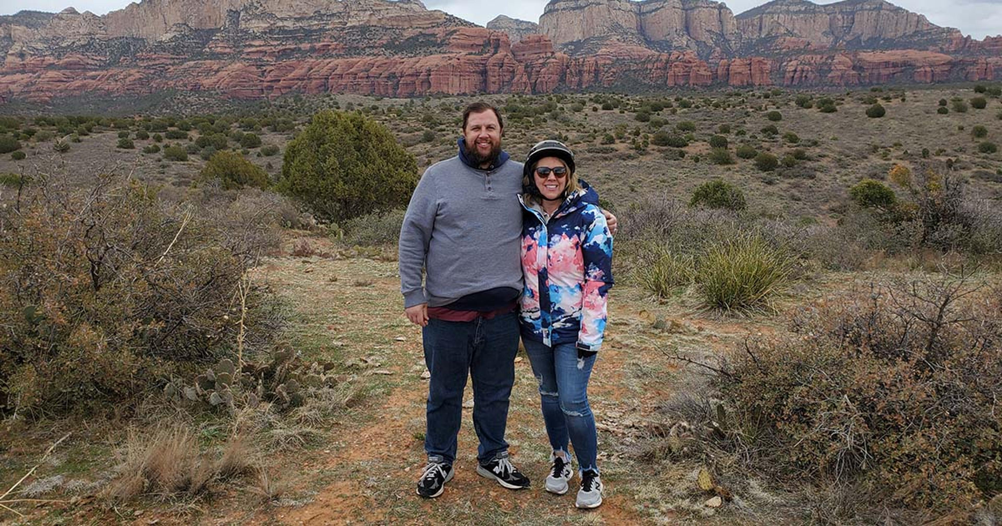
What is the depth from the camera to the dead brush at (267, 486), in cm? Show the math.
Edge pixels: (253, 477), (282, 498)
True size across the view ≈ 17.6 cm
Size in the image = √((282 - 253)² + (498 - 477)²) = 36 px
Focal length ≈ 570 px
Depth = focal length × true size / size in the image = 570 × 17.6 / 36 = 278.7 cm
